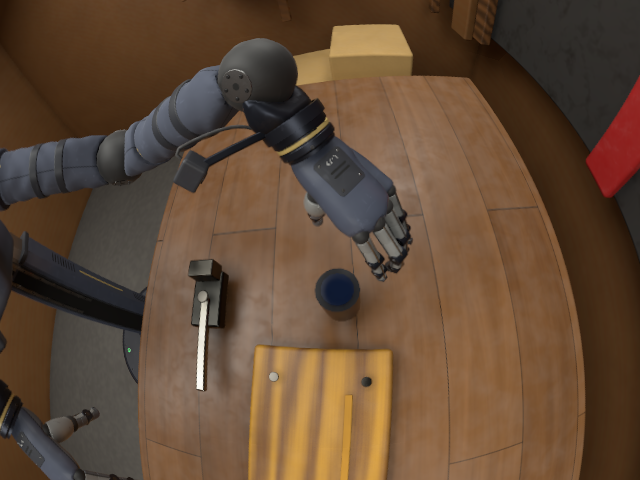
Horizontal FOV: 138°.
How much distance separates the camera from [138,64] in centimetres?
123.0

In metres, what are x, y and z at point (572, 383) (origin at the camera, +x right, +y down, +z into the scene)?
(0.463, 0.263, 0.274)

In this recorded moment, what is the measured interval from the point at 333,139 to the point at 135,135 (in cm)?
26.6

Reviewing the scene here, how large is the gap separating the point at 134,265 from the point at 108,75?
141.9 centimetres

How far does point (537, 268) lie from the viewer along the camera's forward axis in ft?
1.25

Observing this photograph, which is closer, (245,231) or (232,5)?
(245,231)

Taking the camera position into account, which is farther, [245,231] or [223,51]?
[223,51]

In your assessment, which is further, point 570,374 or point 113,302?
point 113,302

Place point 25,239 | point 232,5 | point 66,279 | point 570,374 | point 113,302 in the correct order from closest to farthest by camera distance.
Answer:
point 570,374 < point 25,239 < point 66,279 < point 113,302 < point 232,5

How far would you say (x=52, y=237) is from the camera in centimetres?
141.8

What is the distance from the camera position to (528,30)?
20.49 inches

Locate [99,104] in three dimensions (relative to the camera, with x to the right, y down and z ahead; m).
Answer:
(-1.787, -1.098, 1.417)

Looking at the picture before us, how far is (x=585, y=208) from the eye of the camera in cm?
68.7

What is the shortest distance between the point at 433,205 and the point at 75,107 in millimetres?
2669

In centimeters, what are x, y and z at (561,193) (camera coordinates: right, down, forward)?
(109.5, -21.1, 83.5)

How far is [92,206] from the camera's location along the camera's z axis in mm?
1782

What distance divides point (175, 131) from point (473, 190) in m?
0.53

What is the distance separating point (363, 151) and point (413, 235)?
224mm

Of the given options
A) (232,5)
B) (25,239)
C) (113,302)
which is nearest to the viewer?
(25,239)

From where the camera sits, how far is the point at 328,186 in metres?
0.23

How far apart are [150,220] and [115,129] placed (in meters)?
1.06

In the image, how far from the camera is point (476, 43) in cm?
118.1

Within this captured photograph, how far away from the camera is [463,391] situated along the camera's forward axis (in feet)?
1.07
